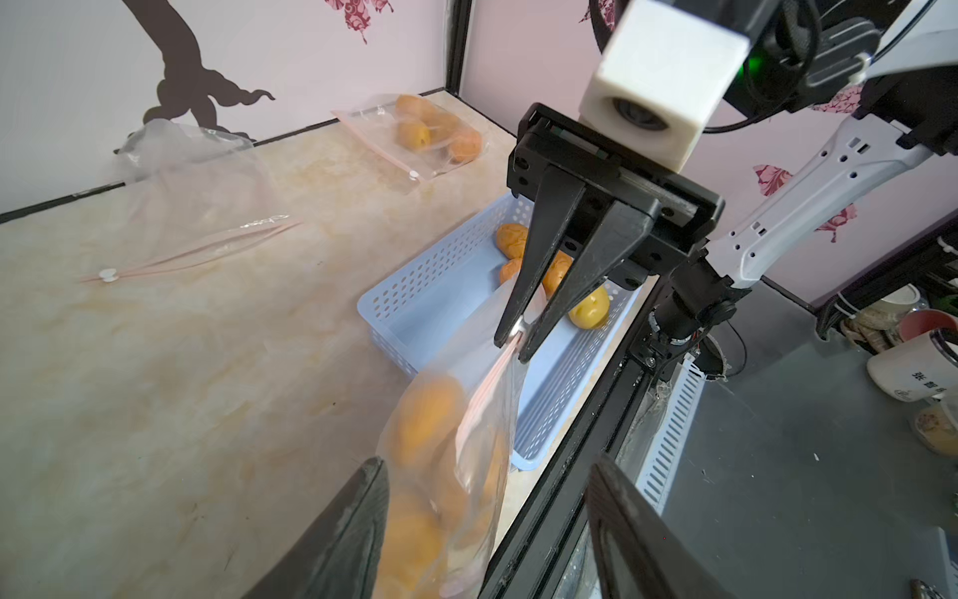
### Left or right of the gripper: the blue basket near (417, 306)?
left

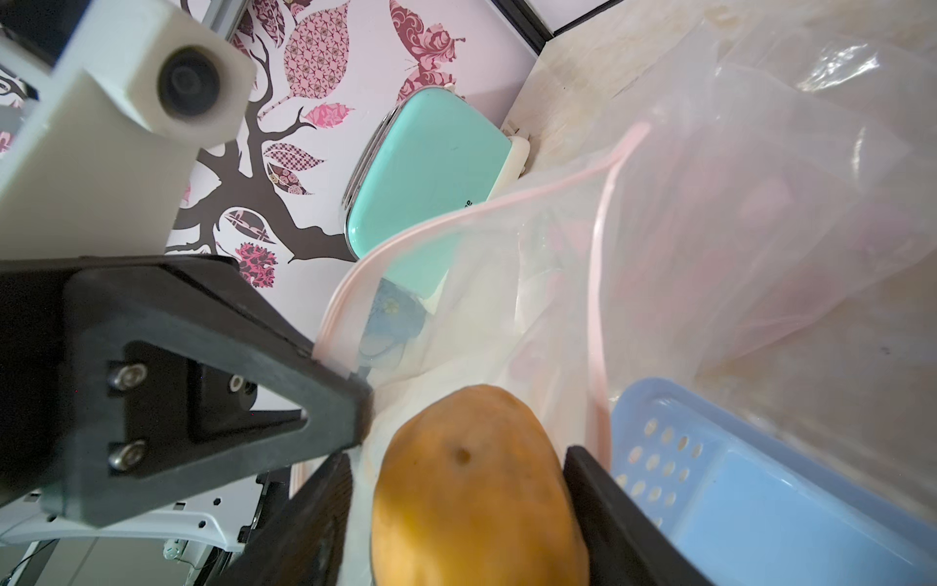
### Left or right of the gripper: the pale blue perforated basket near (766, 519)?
right

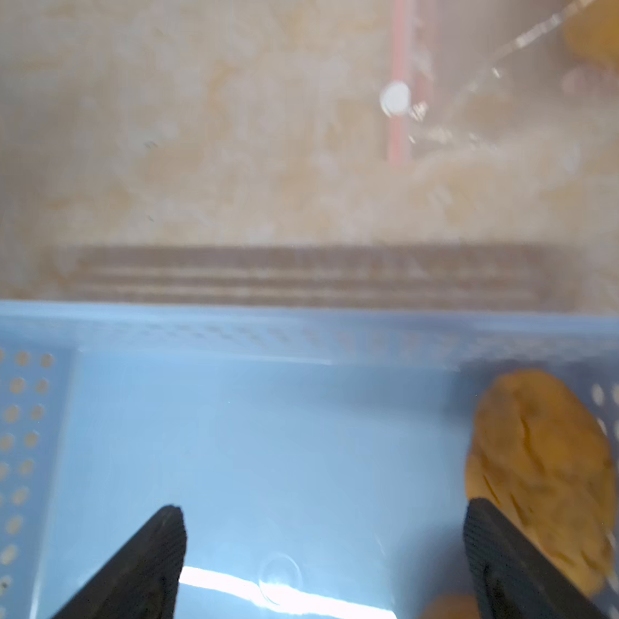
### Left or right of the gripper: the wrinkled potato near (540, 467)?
right

